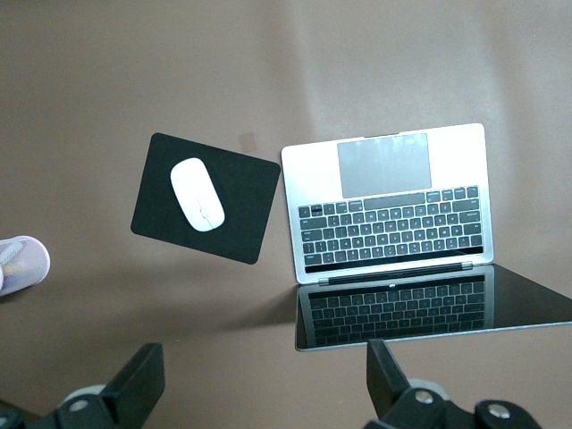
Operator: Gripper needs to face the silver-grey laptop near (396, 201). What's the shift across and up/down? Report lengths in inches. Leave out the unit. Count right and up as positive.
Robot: [+6.8, +2.2]
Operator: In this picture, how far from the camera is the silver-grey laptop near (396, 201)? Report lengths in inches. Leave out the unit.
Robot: 20.6
